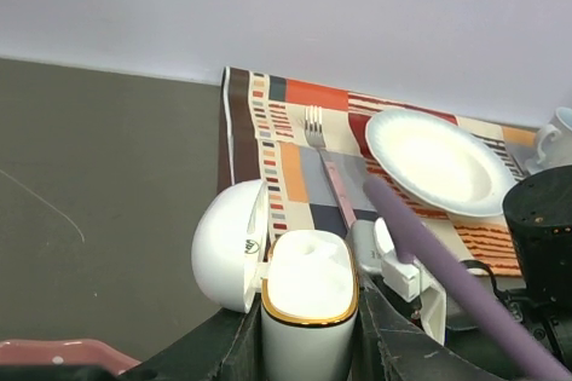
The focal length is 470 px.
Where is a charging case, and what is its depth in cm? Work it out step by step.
Pixel: (306, 284)
Edges: (221, 194), (348, 370)
Span in the image = √((348 − 221)² + (370 − 194)²) = 217 px
True span ≈ 5.2 cm
Distance = focal length × true span ÷ span in the image = 470 × 5.2 ÷ 217 = 11.3 cm
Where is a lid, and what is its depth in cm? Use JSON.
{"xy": [231, 234], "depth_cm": 10.1}
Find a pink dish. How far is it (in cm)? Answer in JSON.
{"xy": [86, 351], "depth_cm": 31.3}
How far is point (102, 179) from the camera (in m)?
0.451
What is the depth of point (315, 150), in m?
0.590
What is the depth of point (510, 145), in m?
0.762
